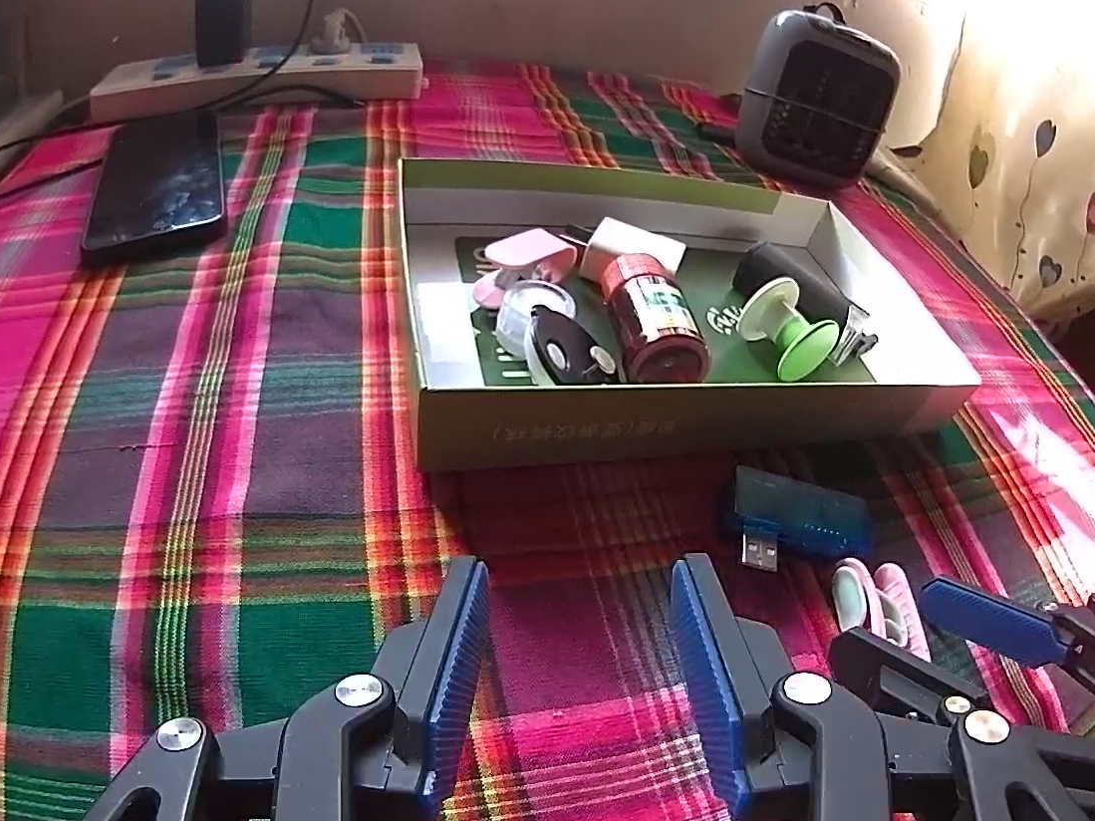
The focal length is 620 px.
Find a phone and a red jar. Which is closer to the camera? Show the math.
Phone: at (158, 193), depth ≈ 23.8 cm
Red jar: at (663, 346), depth ≈ 20.2 cm
Comparison: 20.2 < 23.8
Answer: red jar
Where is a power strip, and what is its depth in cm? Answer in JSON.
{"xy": [375, 72], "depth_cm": 36.2}
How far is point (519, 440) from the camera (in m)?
0.18
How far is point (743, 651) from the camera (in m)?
0.09
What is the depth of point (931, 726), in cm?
7.0
